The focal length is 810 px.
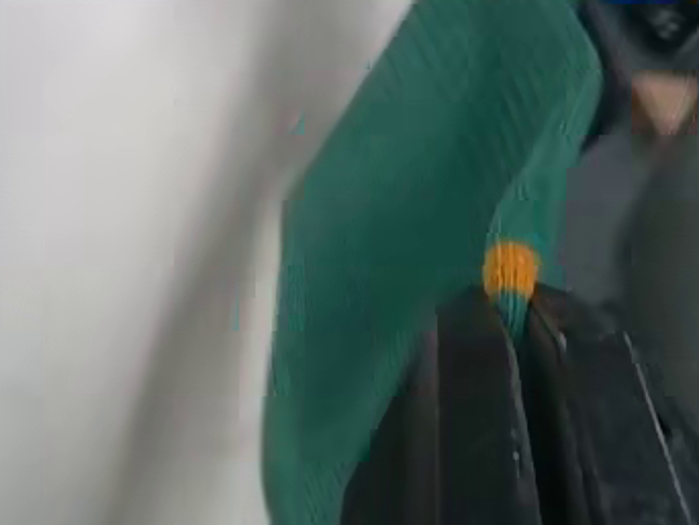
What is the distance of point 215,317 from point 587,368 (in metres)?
0.160

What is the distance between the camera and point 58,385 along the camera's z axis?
0.197m

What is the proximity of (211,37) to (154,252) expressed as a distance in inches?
3.60

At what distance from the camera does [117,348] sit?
0.678 feet

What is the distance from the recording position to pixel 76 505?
0.185 metres

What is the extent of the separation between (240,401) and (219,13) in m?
0.146

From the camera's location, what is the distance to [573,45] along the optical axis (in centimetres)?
12.0

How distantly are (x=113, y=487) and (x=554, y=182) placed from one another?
13.3cm

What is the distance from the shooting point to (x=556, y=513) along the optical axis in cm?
6.4

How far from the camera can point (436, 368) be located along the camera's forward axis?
0.071 m

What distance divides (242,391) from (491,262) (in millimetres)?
132

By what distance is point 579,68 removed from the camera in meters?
0.116

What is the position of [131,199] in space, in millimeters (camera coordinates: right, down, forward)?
(-60, -18, 230)

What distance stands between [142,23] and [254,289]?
10.4 cm

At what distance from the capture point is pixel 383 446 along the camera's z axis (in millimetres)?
69

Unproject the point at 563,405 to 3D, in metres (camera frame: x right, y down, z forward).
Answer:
(0.018, 0.012, 0.067)

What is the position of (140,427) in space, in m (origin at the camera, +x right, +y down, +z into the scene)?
(-0.049, 0.039, 0.199)

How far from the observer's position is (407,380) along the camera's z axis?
0.240 feet
